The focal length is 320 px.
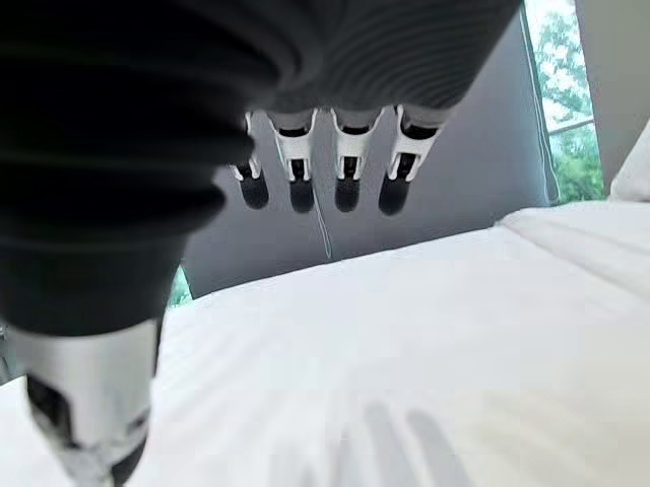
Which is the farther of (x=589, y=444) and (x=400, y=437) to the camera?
(x=400, y=437)

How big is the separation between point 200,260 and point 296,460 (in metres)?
0.788

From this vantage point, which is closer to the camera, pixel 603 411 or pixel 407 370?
pixel 603 411

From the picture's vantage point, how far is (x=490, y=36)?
67 millimetres

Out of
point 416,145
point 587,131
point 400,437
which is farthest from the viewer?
point 587,131

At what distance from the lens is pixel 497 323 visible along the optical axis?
1.060 ft

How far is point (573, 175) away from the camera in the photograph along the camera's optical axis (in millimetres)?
1058

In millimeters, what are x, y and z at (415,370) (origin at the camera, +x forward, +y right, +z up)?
(292, 96, -102)

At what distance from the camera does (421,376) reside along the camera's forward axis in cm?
28.0

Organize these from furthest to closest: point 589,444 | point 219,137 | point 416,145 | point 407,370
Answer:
point 407,370
point 589,444
point 416,145
point 219,137

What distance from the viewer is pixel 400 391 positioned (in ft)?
0.889

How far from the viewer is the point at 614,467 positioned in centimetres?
15.7

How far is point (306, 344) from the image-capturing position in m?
0.417

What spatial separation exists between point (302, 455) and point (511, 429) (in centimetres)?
14.2

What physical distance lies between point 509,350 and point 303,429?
187 mm

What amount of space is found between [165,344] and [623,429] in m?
0.619

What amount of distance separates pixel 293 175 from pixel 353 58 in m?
0.099

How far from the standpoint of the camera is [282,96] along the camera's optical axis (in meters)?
0.079

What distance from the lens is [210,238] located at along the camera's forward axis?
0.927 metres

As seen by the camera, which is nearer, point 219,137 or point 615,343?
point 219,137

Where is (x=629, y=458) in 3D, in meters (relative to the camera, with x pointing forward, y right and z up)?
(0.158, 0.162, -0.101)

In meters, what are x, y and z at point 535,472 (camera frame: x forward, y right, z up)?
(0.170, 0.120, -0.114)

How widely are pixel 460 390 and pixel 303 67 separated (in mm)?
260
